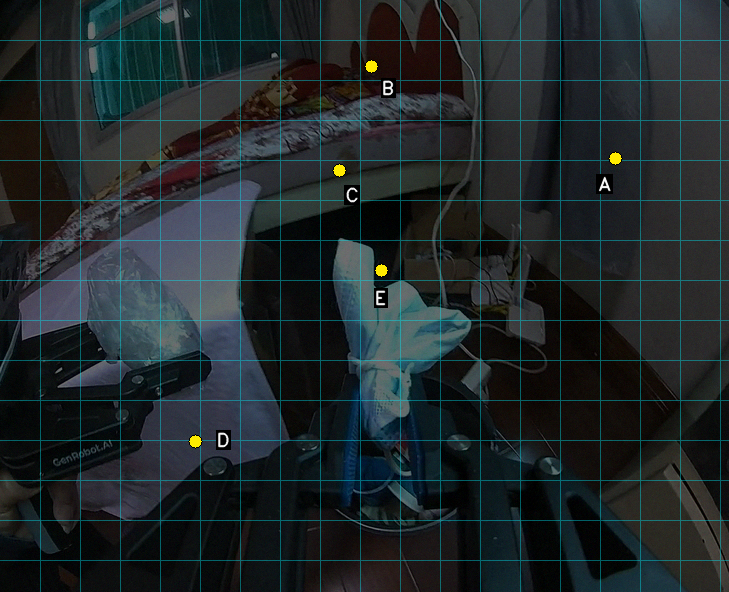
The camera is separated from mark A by 33.8 centimeters.
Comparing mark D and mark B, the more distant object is mark B.
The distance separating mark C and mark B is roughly 113.0 centimeters.
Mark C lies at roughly 81.8 centimeters from the camera.
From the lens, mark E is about 106.7 centimeters away.
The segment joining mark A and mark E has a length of 82.2 centimeters.
